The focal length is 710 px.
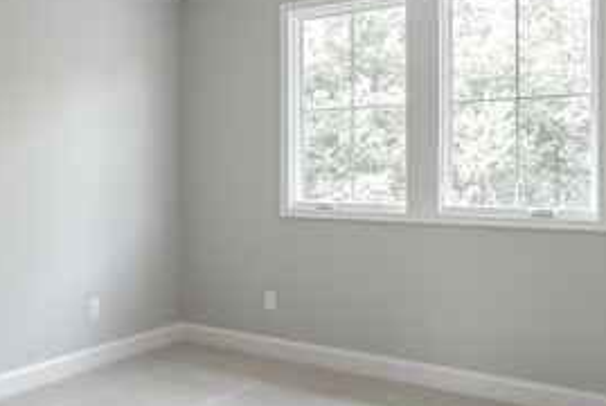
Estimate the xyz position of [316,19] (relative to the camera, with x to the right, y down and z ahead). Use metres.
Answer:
(0.07, -1.21, 4.75)

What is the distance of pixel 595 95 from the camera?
390cm

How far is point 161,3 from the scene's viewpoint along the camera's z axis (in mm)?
4945

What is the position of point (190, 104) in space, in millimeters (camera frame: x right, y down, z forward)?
(-833, -718, 5142)

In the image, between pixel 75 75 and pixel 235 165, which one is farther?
pixel 235 165

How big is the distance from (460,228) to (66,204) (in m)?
2.31

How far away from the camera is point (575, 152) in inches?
159

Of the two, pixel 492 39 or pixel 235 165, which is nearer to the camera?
pixel 492 39

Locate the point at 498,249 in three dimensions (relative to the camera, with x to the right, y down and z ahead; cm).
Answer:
(103, 25, 417)

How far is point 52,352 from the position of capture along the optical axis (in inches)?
161

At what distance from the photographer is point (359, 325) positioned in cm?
458

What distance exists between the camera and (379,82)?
4553mm

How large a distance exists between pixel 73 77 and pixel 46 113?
327 mm

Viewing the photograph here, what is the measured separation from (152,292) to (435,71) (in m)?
2.35

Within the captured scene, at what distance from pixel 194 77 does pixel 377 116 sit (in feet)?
4.59

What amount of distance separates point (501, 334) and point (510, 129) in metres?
1.12

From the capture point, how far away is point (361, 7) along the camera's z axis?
15.0ft

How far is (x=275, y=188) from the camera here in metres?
4.84

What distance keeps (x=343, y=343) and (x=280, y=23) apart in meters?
2.12

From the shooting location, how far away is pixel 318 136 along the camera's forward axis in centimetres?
478
